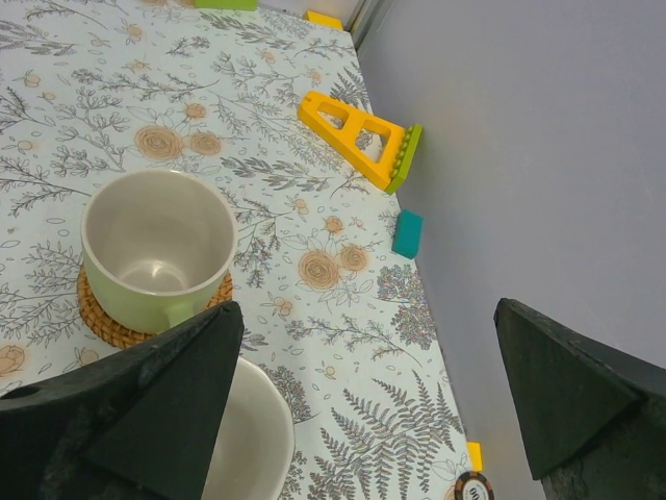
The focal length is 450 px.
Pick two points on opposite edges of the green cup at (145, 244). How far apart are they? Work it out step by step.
True span ~ 7.9 cm
Edge pixels: (86, 211), (218, 285)
Span in the image = sqrt((218 - 86)**2 + (285 - 211)**2) = 151 px
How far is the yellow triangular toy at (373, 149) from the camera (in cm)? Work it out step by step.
True span ~ 11.6 cm
Edge pixels: (311, 129), (411, 161)
Span in the image = sqrt((411 - 311)**2 + (161 - 129)**2) = 105 px
Distance = focal length * true span / span in the image = 450 * 11.6 / 105 = 49.7 cm
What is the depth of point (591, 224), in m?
0.352
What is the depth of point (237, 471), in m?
0.254
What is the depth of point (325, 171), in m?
0.477
